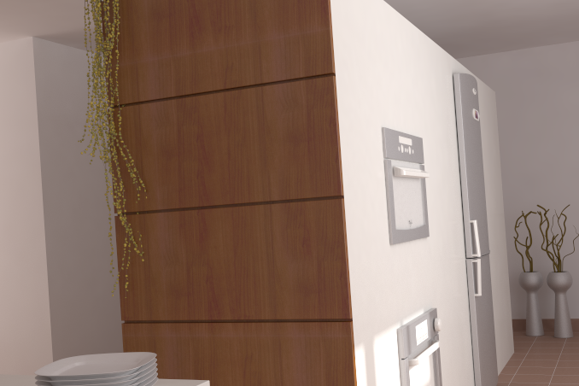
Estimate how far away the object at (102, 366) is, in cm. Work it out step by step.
Edges: (37, 369), (155, 360)
Actual size ≈ 24.5 cm
Size in the image = sqrt((155 - 37)^2 + (369 - 360)^2) = 118 px
Focal length ≈ 760 px
Depth = focal length * actual size / size in the image = 760 * 24.5 / 118 = 157.8 cm
